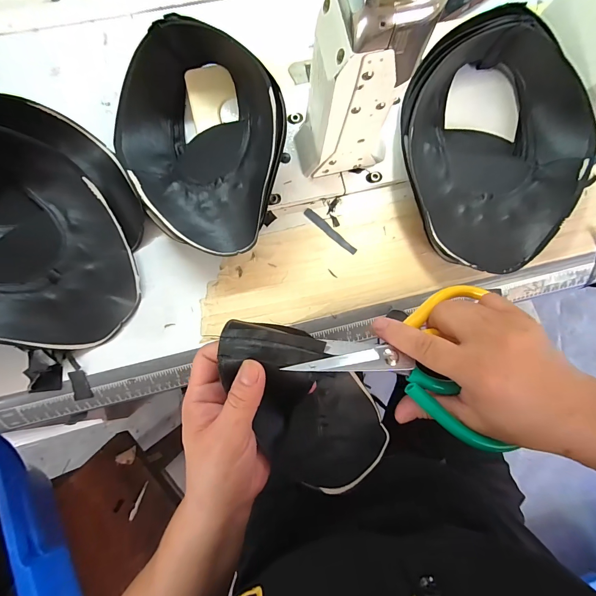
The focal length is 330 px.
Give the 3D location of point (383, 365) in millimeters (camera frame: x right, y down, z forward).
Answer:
(60, 47, 229)

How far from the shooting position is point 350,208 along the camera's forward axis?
35.9cm

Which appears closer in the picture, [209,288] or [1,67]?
[209,288]

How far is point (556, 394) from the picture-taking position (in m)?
0.20

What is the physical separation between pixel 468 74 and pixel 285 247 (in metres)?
0.29

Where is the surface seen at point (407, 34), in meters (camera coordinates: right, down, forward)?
(0.067, -0.161, 0.202)

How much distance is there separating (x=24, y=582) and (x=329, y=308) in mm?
457

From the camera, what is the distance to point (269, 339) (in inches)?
8.71

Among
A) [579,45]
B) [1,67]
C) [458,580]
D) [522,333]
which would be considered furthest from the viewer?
[1,67]

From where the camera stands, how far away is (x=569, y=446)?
0.20m

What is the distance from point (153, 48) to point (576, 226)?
48.7 cm

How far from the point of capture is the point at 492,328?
0.21m

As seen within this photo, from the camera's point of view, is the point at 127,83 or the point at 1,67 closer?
the point at 127,83

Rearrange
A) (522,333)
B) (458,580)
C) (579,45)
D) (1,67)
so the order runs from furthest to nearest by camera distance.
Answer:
(1,67) → (579,45) → (522,333) → (458,580)

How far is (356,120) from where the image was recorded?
0.27m

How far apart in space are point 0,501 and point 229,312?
0.36 m

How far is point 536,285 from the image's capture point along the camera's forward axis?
0.35 meters

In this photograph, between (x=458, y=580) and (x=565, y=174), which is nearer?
(x=458, y=580)

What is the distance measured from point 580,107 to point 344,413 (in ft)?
1.30

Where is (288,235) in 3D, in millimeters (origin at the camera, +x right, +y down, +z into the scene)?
(-11, -66, 351)

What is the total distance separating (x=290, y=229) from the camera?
353mm

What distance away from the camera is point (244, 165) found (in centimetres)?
32.7

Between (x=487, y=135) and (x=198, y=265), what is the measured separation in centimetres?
35.1
